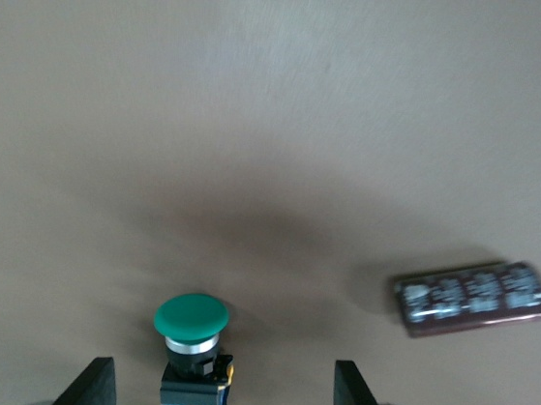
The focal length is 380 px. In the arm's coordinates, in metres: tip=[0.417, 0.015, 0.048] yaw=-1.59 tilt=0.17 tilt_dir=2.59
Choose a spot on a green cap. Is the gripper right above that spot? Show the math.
Green cap: at (191, 318)
Going straight down, the gripper lands at: (241, 312)
Offset right in the image ≈ -0.023 m
Offset up in the image ≈ 0.008 m
Image right, in the arm's axes = (cos(yaw), sin(yaw)) = (cos(-1.59), sin(-1.59)) = (-0.019, -1.000)
Image up, in the arm's axes = (-sin(yaw), cos(yaw)) = (1.000, -0.019)
Move = offset right × image right + offset up × image up = -0.023 × (-0.019, -1.000) + 0.008 × (1.000, -0.019) = (0.008, 0.023) m
Target = tip + move = (0.417, 0.015) + (0.008, 0.023) = (0.425, 0.038) m
Distance to move = √(0.008² + 0.023²) = 0.024 m
Lined up (within 0.02 m)? 0.024 ≥ 0.02, so no
